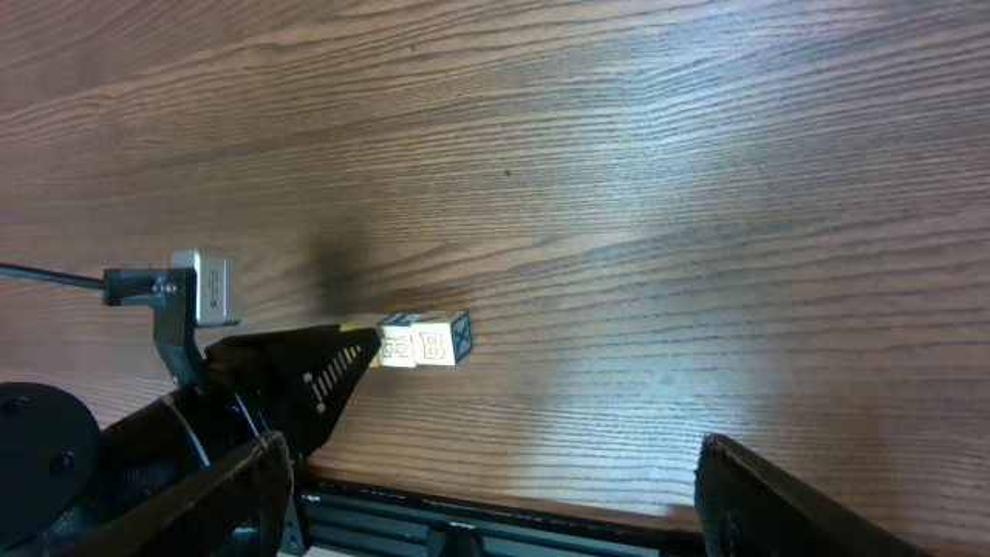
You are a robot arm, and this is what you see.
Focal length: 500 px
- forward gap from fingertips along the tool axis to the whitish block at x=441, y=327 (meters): 0.215
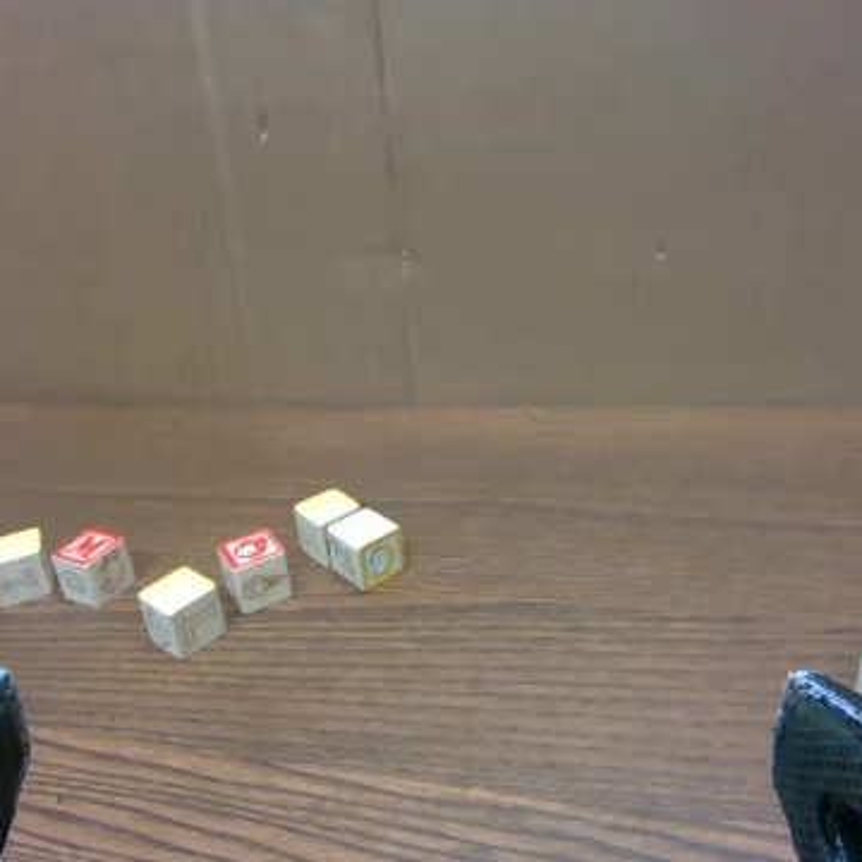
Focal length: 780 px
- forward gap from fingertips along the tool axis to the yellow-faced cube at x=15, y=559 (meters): 0.299
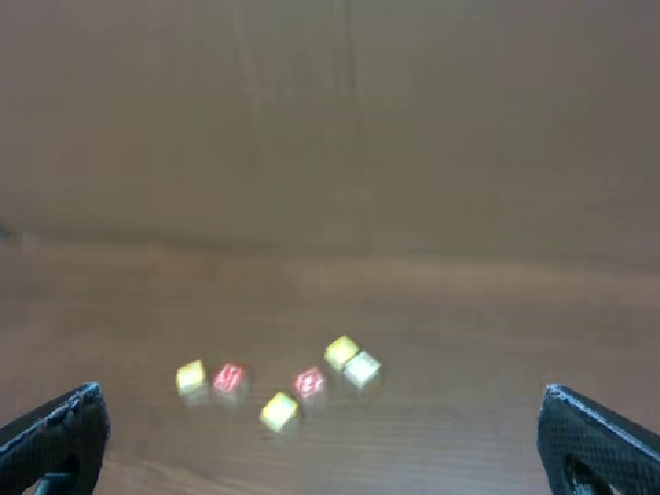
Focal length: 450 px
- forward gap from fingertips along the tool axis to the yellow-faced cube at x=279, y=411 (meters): 0.294
